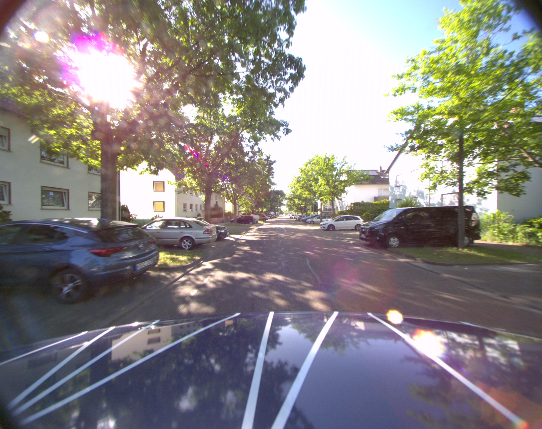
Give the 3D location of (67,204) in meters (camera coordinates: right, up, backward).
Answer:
(-13.84, 0.84, -12.89)

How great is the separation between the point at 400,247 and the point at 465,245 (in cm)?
244

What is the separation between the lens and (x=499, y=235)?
9381 millimetres

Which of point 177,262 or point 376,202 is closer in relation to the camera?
point 177,262

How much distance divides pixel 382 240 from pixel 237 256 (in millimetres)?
6459

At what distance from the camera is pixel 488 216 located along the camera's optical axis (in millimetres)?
12210

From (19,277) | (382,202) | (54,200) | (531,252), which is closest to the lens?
(19,277)

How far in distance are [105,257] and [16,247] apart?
1.58 metres

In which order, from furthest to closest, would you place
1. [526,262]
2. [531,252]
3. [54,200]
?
1. [54,200]
2. [531,252]
3. [526,262]

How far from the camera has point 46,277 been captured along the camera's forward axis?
317 cm

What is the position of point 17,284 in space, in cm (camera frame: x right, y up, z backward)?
(-432, -116, -323)

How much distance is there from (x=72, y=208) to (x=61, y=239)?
14.0 metres

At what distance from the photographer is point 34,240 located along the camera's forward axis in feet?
11.5

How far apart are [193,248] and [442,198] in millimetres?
19456

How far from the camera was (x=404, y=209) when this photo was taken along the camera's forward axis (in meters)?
17.7

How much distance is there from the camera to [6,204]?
1001 centimetres

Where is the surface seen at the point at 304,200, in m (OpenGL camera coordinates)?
(6.91, 3.50, -41.02)

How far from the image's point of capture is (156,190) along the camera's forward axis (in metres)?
26.6

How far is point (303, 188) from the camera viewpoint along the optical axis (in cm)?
2736

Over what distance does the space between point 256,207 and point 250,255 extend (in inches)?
1550

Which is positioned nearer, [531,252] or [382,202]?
[531,252]

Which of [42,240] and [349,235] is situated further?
[349,235]

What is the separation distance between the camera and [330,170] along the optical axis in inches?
815
